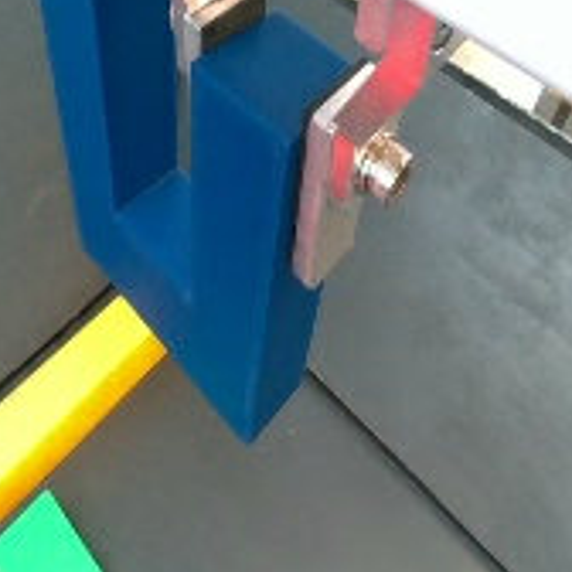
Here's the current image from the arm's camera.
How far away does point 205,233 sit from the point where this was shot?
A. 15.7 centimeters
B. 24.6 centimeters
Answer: A
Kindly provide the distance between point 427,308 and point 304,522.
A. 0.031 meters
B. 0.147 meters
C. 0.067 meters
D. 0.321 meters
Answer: B
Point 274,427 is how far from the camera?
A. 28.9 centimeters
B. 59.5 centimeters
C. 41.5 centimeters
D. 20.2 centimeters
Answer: C
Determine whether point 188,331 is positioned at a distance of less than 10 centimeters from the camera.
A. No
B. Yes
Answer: A
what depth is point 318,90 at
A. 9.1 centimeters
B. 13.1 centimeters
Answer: B
